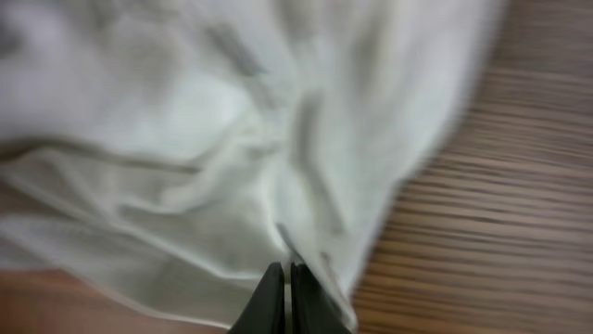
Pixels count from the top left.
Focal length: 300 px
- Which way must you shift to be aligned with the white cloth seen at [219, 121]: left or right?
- Left
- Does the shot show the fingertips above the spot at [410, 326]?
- Yes
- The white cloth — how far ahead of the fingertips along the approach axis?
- 1.9 inches
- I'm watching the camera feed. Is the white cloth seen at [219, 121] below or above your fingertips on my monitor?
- Above
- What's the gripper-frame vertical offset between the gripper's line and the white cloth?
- 1.5 inches up
